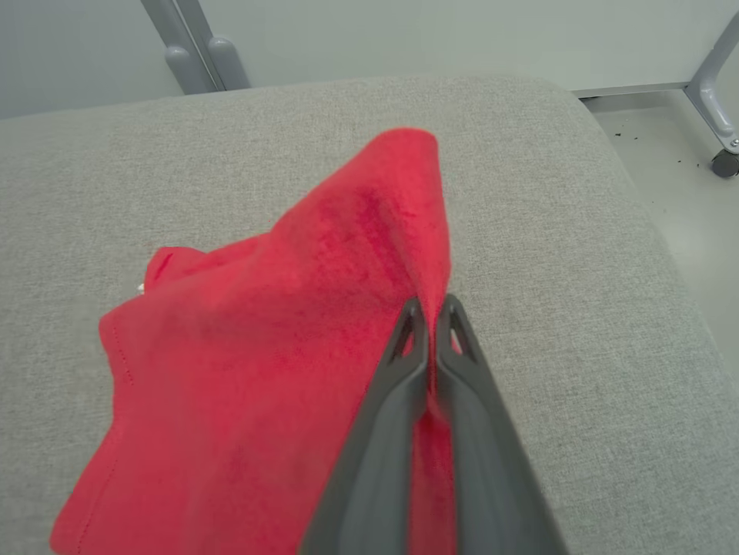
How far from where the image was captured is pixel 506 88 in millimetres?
345

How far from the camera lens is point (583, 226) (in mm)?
265

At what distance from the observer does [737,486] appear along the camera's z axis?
17.6 centimetres

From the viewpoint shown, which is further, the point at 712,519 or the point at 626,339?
the point at 626,339

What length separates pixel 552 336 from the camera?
22.3 centimetres

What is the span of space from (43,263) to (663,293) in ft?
1.367

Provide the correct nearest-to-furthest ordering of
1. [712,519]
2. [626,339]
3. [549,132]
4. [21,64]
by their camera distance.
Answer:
[712,519]
[626,339]
[549,132]
[21,64]

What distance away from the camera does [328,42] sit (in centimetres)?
57.3

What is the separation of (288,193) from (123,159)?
138mm

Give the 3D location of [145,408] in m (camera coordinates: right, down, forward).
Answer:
(-0.100, 0.059, 0.182)

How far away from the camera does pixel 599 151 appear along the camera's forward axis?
31.2 centimetres

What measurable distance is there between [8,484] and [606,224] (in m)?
0.397

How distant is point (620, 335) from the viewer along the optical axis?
0.222 m

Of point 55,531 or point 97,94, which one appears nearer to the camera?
point 55,531

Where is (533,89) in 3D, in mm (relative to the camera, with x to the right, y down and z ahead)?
(158, -182, 346)

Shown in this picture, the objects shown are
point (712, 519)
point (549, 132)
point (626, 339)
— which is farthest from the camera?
point (549, 132)

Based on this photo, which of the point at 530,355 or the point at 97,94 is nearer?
the point at 530,355

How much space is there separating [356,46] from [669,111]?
0.865m

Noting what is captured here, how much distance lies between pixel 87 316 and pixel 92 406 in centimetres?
5.6

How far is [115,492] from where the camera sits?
0.178 meters

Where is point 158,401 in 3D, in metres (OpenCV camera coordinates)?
(-0.094, 0.056, 0.180)

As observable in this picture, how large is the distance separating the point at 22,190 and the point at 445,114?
331mm

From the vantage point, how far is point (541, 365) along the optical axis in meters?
0.215
